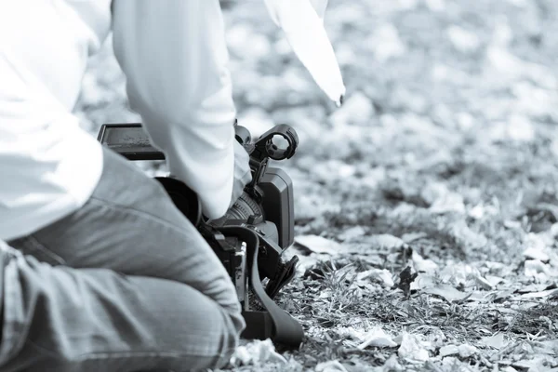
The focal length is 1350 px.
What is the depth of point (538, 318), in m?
1.92
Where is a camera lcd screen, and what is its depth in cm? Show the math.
Location: (129, 141)
Endpoints: (101, 129), (164, 156)
Size in pixels = sqrt((164 - 101)**2 + (156 - 129)**2) = 69 px
Physical size ~ 9.1 cm
Depth = focal length * physical size / size in pixels = 1350 * 9.1 / 69 = 178.0 cm
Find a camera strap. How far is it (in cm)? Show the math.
Location: (273, 313)
Endpoints: (236, 226), (285, 346)
Size in pixels = sqrt((285 - 236)**2 + (346 - 226)**2) = 130 px
Physical size ~ 16.3 cm
Depth = focal length * physical size / size in pixels = 1350 * 16.3 / 130 = 169.3 cm
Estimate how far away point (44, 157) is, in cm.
147.3
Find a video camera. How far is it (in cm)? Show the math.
Location: (241, 225)
Endpoints: (140, 125), (302, 335)
Size in pixels = sqrt((302 - 140)**2 + (335 - 125)**2) = 265 px
Physical size ~ 35.6 cm
Depth = focal length * physical size / size in pixels = 1350 * 35.6 / 265 = 181.4 cm
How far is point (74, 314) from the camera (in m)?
1.44
